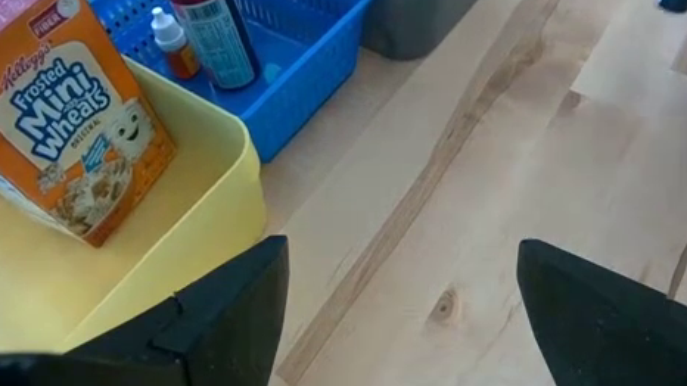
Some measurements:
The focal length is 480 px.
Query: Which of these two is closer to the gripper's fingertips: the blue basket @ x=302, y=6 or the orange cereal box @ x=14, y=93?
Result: the orange cereal box
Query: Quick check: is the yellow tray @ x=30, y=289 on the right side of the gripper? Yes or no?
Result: no
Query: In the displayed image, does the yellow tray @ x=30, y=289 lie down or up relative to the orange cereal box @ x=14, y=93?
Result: down
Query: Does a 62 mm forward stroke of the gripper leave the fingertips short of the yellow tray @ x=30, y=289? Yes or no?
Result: yes
